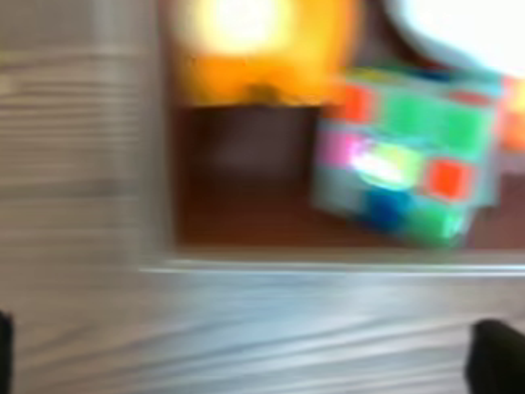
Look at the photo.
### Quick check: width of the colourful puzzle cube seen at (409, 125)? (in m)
0.064 metres

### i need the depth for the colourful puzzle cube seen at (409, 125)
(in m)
0.188 metres

